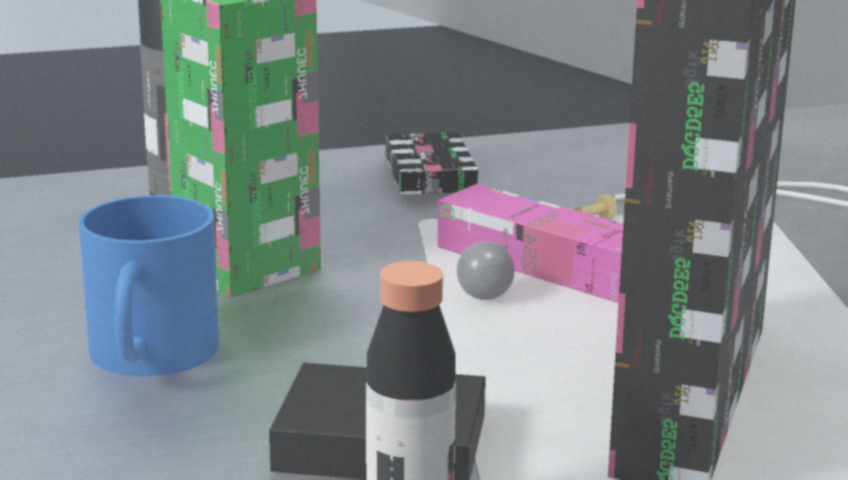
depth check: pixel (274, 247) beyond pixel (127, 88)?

nope

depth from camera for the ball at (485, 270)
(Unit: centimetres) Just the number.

101.0

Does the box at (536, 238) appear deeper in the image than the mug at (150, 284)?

yep

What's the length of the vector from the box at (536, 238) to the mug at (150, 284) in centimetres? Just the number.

28.9

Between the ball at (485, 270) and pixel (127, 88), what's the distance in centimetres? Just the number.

398.2

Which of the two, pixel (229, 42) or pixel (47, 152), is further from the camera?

pixel (47, 152)

